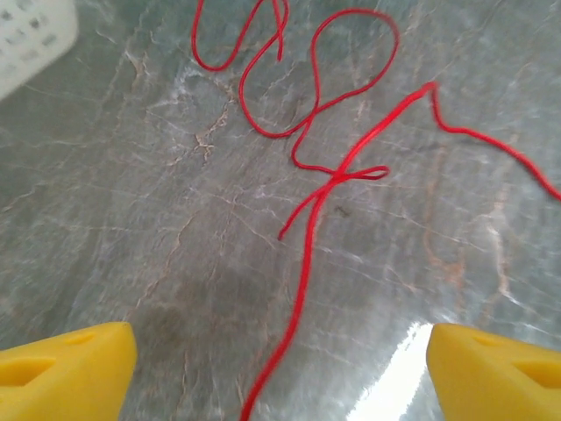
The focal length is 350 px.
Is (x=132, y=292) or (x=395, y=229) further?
(x=395, y=229)

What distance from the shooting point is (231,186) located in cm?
16.3

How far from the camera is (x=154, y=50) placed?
174mm

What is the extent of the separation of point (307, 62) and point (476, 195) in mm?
113

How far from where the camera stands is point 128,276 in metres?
0.15

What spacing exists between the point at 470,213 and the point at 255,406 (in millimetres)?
139

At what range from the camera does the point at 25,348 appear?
0.245 ft

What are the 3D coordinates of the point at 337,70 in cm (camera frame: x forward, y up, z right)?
(18.5, 7.6, 3.3)

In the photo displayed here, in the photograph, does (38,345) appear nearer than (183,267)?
Yes

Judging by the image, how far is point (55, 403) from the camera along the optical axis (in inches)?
2.50

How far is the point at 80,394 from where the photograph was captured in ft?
0.23

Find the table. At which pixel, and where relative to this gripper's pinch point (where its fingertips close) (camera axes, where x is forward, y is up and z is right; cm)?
(131,219), offset (6.0, 3.1, -6.6)

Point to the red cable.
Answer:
(305,254)

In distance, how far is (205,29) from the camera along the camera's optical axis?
180 millimetres

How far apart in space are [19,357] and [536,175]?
0.23m

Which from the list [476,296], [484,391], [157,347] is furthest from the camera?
[476,296]

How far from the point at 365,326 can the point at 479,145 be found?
117 mm

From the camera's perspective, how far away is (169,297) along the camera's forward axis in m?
0.15

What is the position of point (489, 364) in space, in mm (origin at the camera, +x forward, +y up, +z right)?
(68, -31, 43)
